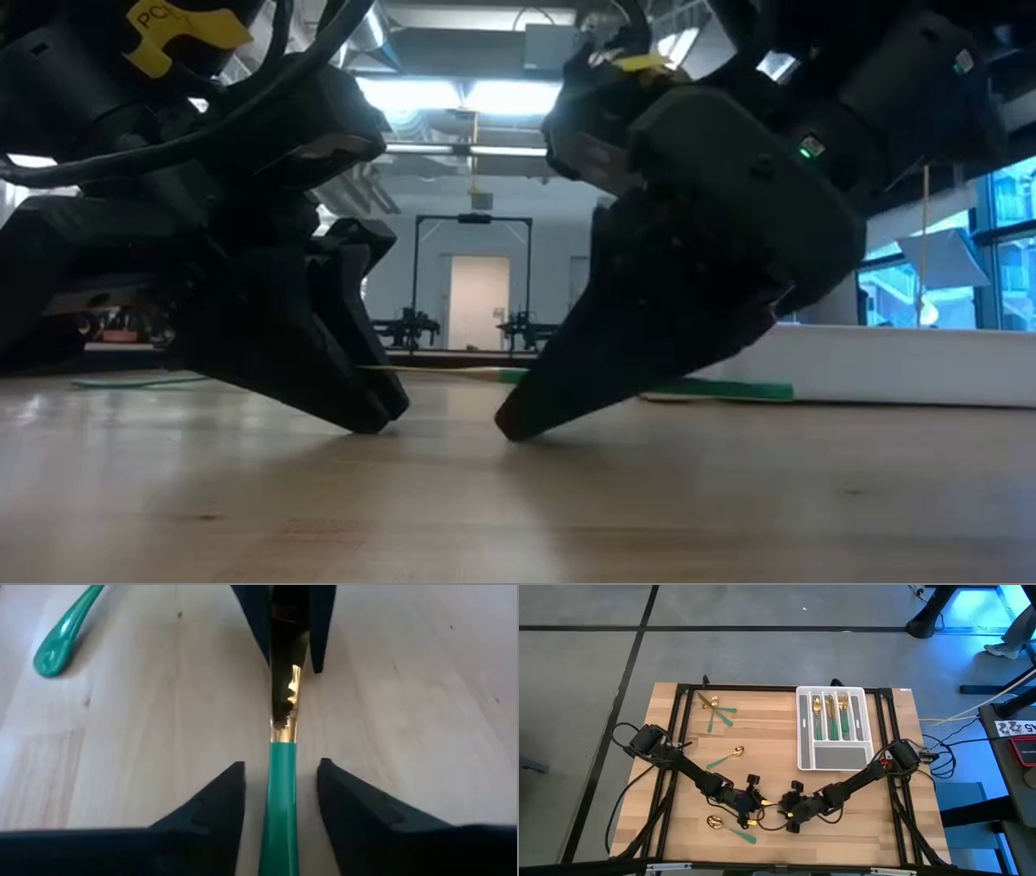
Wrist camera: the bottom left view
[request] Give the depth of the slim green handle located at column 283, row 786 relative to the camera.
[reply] 10.2 centimeters
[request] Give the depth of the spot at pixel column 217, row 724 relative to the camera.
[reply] 12.1 centimeters
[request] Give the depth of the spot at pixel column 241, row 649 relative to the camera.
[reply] 13.9 centimeters
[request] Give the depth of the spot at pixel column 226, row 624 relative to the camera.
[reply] 14.8 centimeters
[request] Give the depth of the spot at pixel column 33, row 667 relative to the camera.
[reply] 14.9 centimeters
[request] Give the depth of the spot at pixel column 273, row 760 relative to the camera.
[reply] 10.7 centimeters
